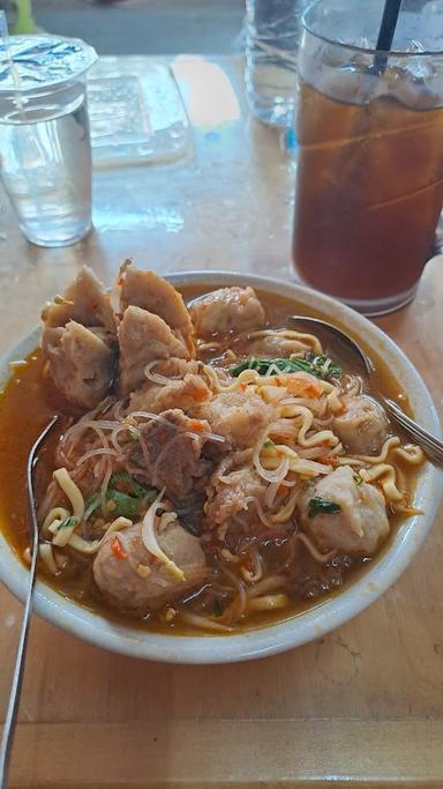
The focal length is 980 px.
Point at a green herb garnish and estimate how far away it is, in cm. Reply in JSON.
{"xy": [290, 366], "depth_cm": 45.0}
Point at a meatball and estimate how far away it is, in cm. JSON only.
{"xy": [147, 570], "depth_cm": 36.7}
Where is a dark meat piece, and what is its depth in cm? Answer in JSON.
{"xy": [171, 454], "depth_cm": 39.2}
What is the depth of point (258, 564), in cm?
39.3
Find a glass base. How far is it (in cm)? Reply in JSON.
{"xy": [368, 303], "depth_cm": 53.3}
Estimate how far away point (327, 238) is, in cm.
51.5
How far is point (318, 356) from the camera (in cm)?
46.0
